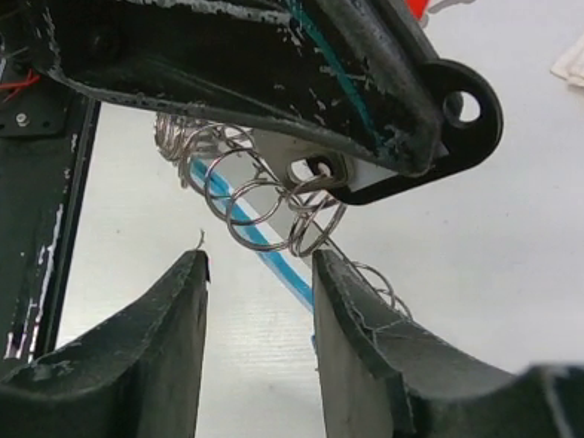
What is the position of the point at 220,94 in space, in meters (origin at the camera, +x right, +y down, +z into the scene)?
(-0.015, -0.026, 0.119)

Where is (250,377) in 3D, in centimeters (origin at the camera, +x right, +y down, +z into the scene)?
(-2.8, 10.5, 38.6)

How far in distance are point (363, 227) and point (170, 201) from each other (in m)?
0.15

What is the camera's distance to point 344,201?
0.13m

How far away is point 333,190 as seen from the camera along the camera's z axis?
0.13m

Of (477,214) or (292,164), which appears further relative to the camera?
(477,214)

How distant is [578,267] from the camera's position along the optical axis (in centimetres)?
41.3

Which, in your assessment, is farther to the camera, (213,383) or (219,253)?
(219,253)

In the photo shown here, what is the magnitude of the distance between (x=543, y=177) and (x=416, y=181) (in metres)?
0.37

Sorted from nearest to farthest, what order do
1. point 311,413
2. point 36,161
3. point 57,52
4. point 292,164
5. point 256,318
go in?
point 57,52 → point 292,164 → point 311,413 → point 256,318 → point 36,161

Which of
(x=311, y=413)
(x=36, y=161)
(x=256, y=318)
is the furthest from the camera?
(x=36, y=161)

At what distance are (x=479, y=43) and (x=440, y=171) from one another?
0.45 m

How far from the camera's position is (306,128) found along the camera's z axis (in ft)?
0.37

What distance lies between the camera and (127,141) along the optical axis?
0.48 meters

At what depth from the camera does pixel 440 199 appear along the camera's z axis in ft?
1.45

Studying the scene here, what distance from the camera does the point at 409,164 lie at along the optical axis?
10.7cm

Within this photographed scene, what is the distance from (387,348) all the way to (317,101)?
48 millimetres

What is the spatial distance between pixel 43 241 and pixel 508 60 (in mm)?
415

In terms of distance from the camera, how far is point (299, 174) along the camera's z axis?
141mm

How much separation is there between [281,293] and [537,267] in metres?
0.18

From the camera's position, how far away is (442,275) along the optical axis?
16.29 inches

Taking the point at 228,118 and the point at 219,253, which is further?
the point at 219,253

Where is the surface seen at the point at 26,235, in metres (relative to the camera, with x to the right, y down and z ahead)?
(-0.206, 0.013, 0.440)
